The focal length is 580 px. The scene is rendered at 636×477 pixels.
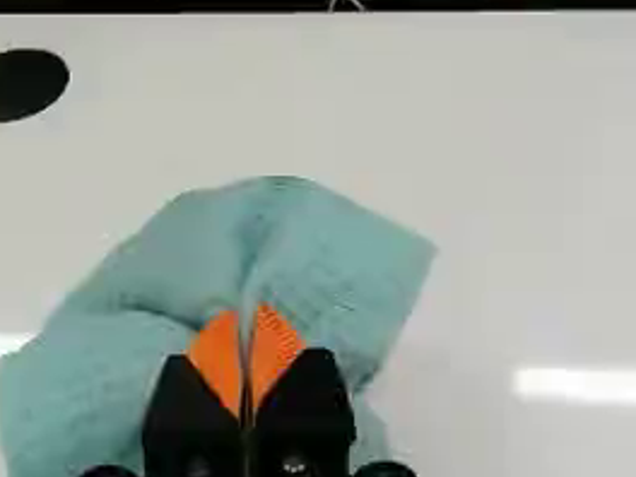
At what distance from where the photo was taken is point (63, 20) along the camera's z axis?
0.46 m

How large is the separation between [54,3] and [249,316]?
0.44 meters

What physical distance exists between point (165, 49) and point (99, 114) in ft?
0.28

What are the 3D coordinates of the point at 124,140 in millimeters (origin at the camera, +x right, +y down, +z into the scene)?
(-135, -68, 383)

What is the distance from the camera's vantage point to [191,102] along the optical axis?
410 millimetres

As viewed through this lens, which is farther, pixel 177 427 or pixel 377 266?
pixel 377 266

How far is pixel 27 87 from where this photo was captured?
40.8 centimetres

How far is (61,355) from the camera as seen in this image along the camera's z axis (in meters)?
0.17

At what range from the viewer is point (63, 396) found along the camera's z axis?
164 mm

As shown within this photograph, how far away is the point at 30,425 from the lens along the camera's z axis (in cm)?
16.2

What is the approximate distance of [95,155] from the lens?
373mm

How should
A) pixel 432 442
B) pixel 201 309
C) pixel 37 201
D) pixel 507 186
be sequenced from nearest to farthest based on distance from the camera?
pixel 201 309 < pixel 432 442 < pixel 37 201 < pixel 507 186

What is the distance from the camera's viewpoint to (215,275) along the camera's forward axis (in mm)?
176

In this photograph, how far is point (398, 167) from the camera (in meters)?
0.38

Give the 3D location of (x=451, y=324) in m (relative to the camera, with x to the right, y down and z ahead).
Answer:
(0.069, 0.045, 0.318)

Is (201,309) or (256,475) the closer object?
(256,475)

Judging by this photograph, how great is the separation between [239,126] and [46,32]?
200 millimetres

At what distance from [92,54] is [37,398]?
1.146ft

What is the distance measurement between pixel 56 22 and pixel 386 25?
275mm

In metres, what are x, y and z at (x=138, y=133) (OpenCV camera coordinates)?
(-0.126, -0.073, 0.388)

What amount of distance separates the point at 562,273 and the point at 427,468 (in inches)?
5.54

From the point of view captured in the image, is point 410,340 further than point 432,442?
Yes

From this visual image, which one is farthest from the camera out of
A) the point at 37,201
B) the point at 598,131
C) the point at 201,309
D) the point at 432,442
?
the point at 598,131
